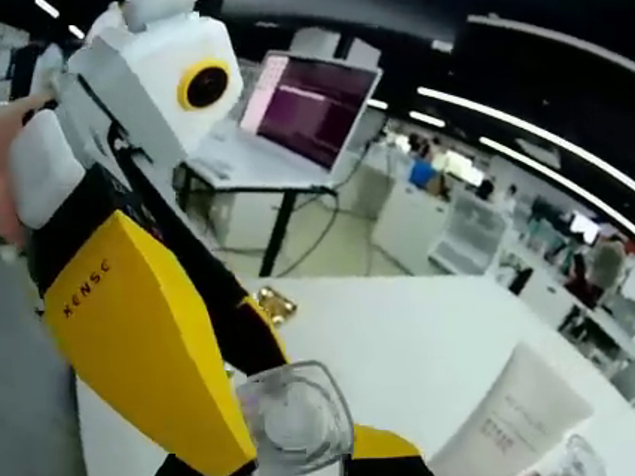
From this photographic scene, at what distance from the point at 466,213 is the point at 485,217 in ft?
0.484

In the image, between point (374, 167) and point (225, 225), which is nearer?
point (225, 225)

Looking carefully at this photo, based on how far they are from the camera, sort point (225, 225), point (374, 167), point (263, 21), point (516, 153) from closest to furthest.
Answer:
1. point (263, 21)
2. point (225, 225)
3. point (374, 167)
4. point (516, 153)

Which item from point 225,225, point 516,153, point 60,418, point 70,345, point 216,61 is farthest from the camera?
point 516,153

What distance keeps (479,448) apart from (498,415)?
0.077 feet

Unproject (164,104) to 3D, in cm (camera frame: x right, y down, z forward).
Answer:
(-6.3, -5.9, 11.4)

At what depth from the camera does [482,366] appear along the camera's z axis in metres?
0.451

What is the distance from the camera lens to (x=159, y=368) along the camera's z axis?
0.156ft

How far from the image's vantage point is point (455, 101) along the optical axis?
4.328 m

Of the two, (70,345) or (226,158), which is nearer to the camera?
(70,345)

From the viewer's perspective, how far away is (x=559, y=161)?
11.841ft

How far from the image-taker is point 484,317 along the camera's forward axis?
64.9 cm

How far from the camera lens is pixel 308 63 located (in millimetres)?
620

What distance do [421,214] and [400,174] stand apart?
1.843 feet

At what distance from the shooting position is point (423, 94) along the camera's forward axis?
4508mm

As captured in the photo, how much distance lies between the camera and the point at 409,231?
2695mm

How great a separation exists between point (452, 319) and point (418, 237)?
2139 millimetres

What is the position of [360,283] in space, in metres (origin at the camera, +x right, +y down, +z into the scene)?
(0.080, 0.083, 0.575)

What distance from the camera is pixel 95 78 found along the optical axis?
0.084 m

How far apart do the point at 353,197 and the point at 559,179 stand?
3.268 meters

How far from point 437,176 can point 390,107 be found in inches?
96.51

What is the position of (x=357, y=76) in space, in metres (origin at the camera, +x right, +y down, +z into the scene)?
(0.078, -0.311, 0.545)

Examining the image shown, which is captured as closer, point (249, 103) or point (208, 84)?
point (208, 84)
